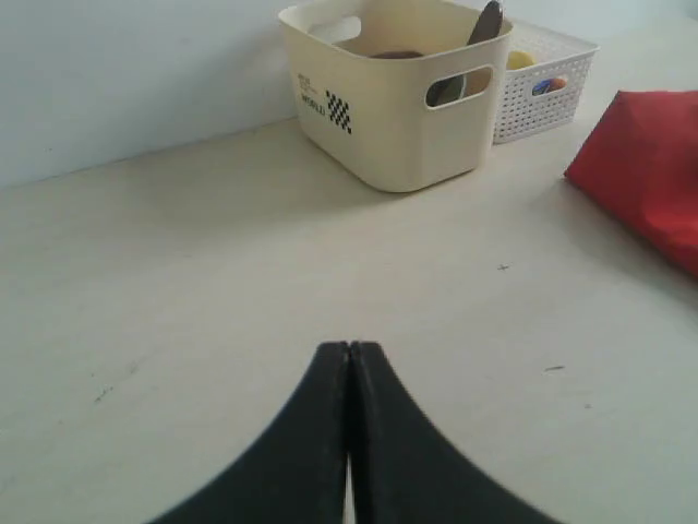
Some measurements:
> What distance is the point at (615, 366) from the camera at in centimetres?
36.5 cm
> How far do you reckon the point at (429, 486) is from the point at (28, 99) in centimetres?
63.8 cm
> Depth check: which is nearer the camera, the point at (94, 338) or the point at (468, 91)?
The point at (94, 338)
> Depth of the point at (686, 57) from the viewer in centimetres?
81.9 cm
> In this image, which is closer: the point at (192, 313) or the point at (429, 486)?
The point at (429, 486)
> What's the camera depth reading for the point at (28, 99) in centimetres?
57.3 cm
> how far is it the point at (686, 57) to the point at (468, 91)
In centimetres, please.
50.9 cm
